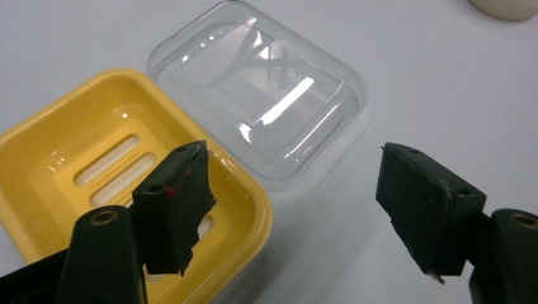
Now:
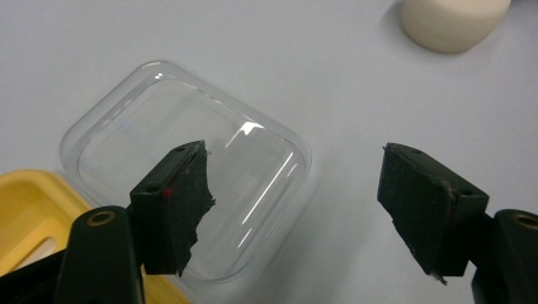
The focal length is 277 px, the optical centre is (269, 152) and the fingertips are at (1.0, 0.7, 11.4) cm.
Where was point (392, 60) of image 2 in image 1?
[452, 22]
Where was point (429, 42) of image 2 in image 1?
[492, 6]
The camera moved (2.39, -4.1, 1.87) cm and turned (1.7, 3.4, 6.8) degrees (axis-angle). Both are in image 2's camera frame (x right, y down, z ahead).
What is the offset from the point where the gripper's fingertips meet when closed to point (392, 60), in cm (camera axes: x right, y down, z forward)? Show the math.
In image 1: (452, 22)
Lens distortion: small
Without the rotation = (452, 22) rotated by (-1.7, -3.4, -6.8) degrees = (412, 17)
Parallax in y = 17 - 60 = -43 px
Pixels from centre = 17 - 152 = -135 px
Depth = (focal length × move down - pixels from centre × move ahead) / parallax = (277 × (-4.1) - (-135) × 1.87) / (-43) = (-1135.7 - (-252.45)) / (-43) = -883.25 / (-43) = 20.5 cm
Right of the camera ≈ 9.2 cm
Down from the camera ≈ -6.9 cm
From the fingertips = (right, down, depth) - fingertips = (9.2, -6.9, 20.5) - (1.0, 0.7, 11.4) = (8.2, -7.6, 9.1) cm
Would the fingertips close on that exact spot? no
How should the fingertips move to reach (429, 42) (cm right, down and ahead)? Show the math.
In image 1: (492, 6)
Lens distortion: small
Without the rotation = (492, 6) rotated by (-1.7, -3.4, -6.8) degrees = (446, -1)
Parallax in y = -1 - 42 = -43 px
Pixels from centre = -1 - 152 = -153 px
Depth = (focal length × move down - pixels from centre × move ahead) / parallax = (277 × (-4.1) - (-153) × 1.87) / (-43) = (-1135.7 - (-286.11)) / (-43) = -849.59 / (-43) = 19.8 cm
Right of the camera ≈ 11.6 cm
Down from the camera ≈ -8.0 cm
From the fingertips = (right, down, depth) - fingertips = (11.6, -8.0, 19.8) - (1.0, 0.7, 11.4) = (10.6, -8.7, 8.4) cm
Would the fingertips close on that exact spot? no
